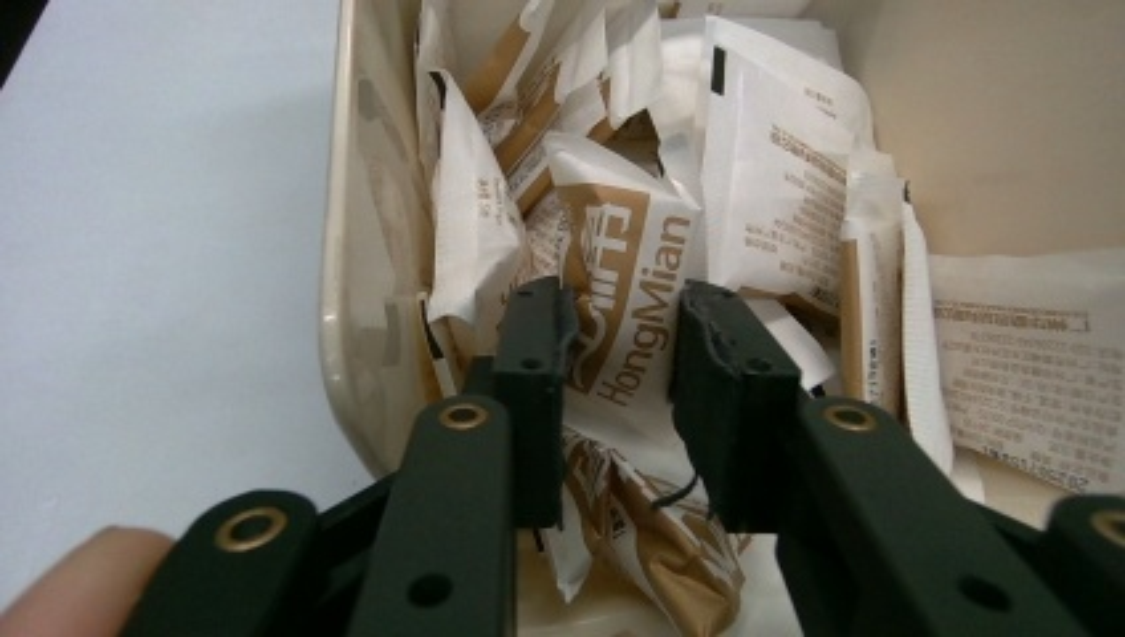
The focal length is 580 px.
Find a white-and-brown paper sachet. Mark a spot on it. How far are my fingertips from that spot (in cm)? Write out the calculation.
Where the fingertips would meet: at (614, 329), depth ≈ 11.2 cm
White-and-brown paper sachet: at (1028, 311), depth ≈ 11.4 cm
Forward = object depth - fingertip depth = 11.4 - 11.2 = 0.2 cm
Right of the fingertips ≈ 8.3 cm
Down from the fingertips ≈ -0.3 cm
Total distance = √(forward² + right² + down²) = √(0.2² + 8.3² + (-0.3)²) = 8.3 cm
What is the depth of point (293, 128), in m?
0.242
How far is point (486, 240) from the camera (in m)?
0.099
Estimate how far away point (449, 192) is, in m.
0.111
